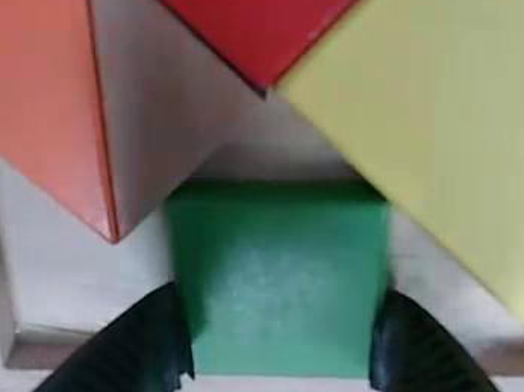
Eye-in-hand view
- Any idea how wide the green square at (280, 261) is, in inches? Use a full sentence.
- The true width of the green square at (280, 261) is 1.5 inches.
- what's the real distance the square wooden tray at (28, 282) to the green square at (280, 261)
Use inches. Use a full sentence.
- The 3D distance between the square wooden tray at (28, 282) and the green square at (280, 261) comes to 2.0 inches.
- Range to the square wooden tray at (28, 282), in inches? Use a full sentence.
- The square wooden tray at (28, 282) has a depth from the camera of 5.2 inches.
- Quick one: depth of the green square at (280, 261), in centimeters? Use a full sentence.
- Relative to the camera, the green square at (280, 261) sits at a depth of 12.1 centimeters.
